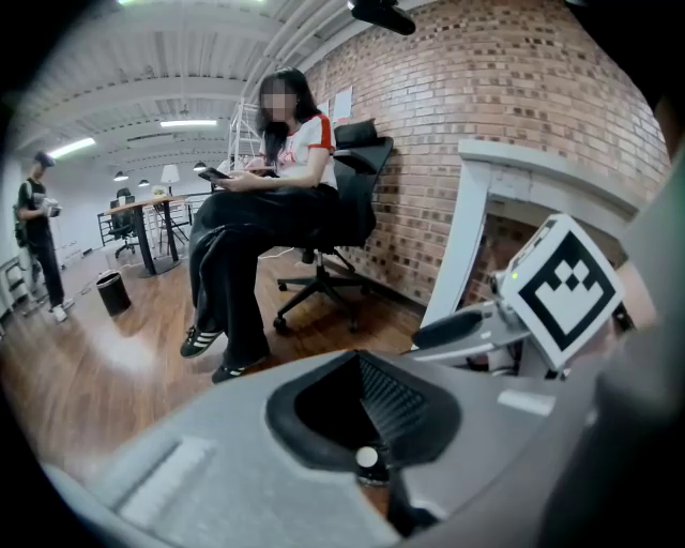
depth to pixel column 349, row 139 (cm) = 84.8
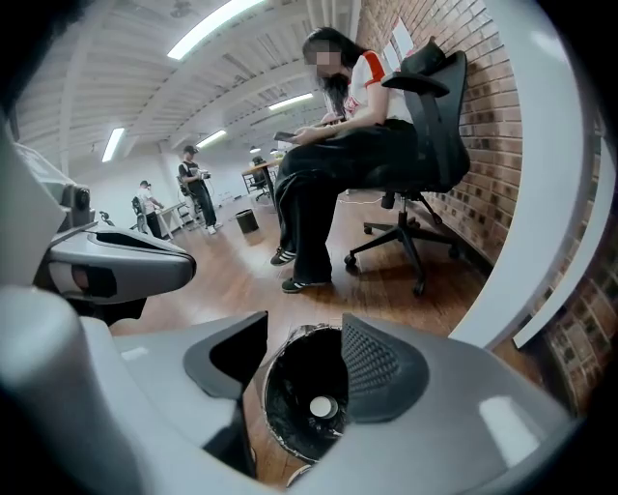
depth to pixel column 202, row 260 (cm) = 134.7
